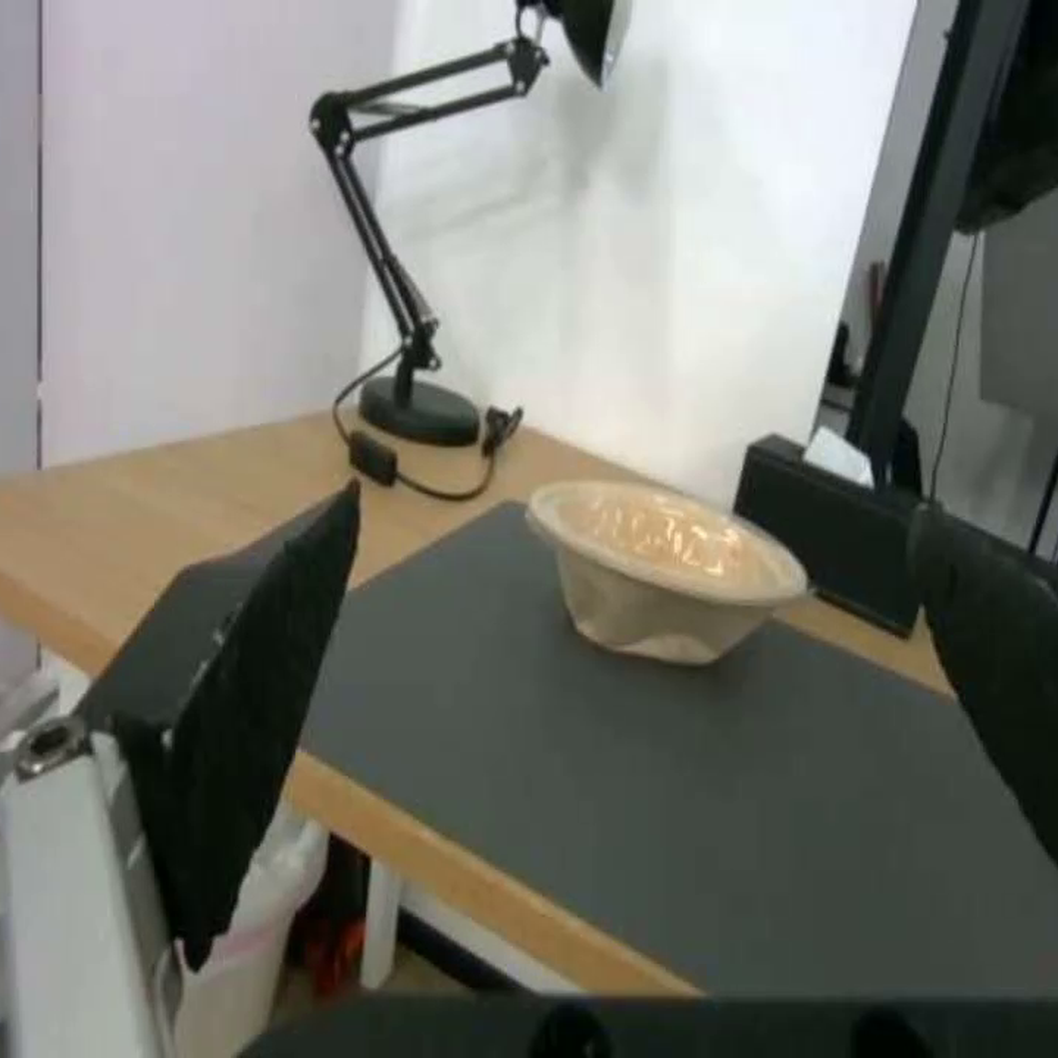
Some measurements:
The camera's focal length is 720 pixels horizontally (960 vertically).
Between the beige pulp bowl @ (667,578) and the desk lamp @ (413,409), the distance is 45.9 cm.
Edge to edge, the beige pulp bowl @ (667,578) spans 16.3 cm.
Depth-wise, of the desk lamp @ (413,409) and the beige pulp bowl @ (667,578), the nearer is the beige pulp bowl.
